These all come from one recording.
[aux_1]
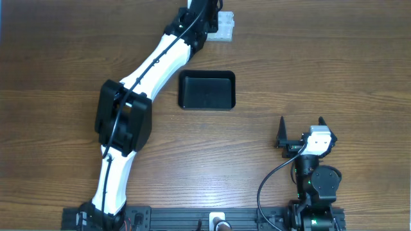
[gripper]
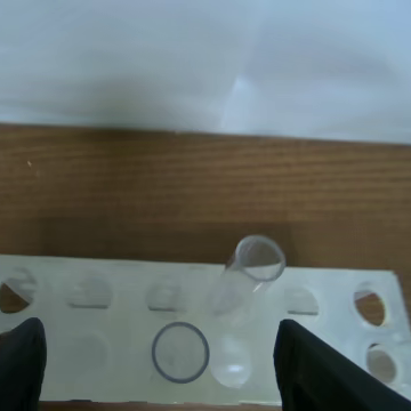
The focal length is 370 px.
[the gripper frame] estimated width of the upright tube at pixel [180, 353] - 0.02 meters
